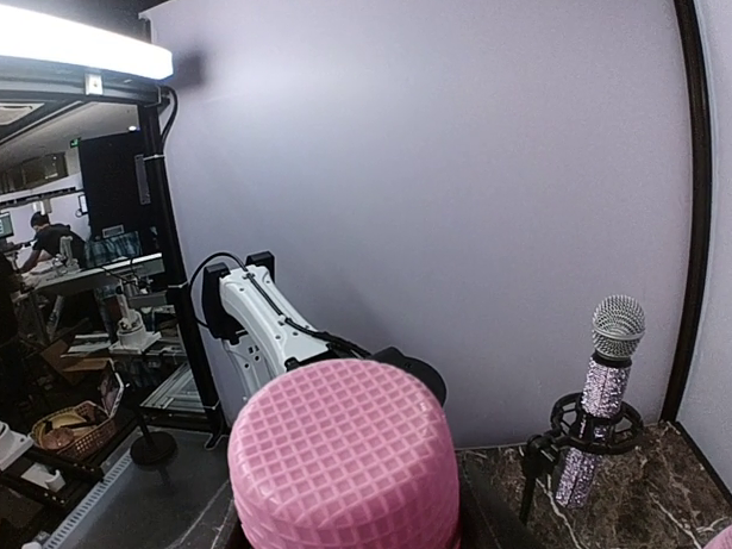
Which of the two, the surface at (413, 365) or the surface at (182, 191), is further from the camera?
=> the surface at (182, 191)
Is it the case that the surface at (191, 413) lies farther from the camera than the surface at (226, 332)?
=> yes
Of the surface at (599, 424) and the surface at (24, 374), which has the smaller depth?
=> the surface at (599, 424)
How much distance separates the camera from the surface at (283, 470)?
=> 6.1cm
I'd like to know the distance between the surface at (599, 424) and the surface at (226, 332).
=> 45.5cm
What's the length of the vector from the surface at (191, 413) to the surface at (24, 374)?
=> 242.7cm
